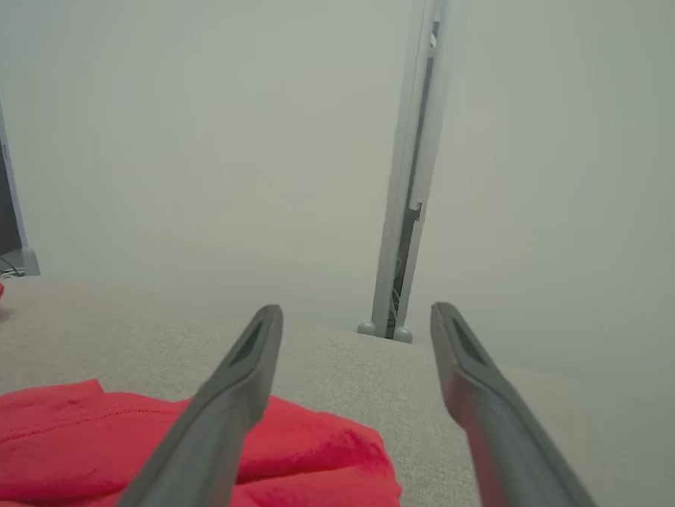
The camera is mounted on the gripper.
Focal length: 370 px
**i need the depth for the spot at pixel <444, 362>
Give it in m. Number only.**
0.091

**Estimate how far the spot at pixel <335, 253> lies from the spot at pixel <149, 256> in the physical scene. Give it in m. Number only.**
0.446

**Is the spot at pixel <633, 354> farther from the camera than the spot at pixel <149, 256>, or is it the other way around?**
spot at pixel <149, 256>

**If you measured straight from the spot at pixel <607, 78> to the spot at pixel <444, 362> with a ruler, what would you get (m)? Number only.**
0.627

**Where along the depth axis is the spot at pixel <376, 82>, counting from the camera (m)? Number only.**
0.611

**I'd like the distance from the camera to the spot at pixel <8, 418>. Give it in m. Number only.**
0.214

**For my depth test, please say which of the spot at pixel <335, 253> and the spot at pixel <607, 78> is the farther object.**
spot at pixel <335, 253>

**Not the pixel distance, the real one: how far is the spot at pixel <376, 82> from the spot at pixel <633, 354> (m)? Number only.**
0.633

